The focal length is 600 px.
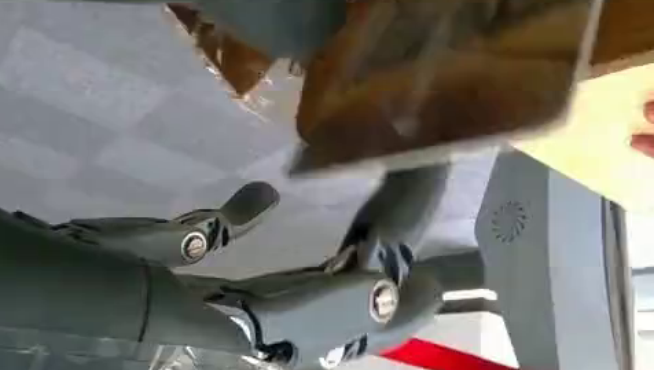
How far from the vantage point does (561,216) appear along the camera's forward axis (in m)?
1.23

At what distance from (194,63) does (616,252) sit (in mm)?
1291

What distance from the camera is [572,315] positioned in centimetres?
115.9

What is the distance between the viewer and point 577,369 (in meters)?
1.11

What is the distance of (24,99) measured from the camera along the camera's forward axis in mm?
2204

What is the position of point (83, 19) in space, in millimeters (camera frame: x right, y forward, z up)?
(-700, 1680, 475)

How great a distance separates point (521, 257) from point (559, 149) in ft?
2.76

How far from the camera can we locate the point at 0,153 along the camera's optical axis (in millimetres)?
2755

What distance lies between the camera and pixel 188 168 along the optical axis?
2.62 meters

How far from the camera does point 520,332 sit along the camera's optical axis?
3.848 ft

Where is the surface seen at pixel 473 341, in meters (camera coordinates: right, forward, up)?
(0.743, 3.061, -0.789)

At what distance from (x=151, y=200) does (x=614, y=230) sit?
2314 millimetres

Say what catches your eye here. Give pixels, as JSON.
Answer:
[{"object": "brown card", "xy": [459, 13]}]

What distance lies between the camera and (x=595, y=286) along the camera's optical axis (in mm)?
1243
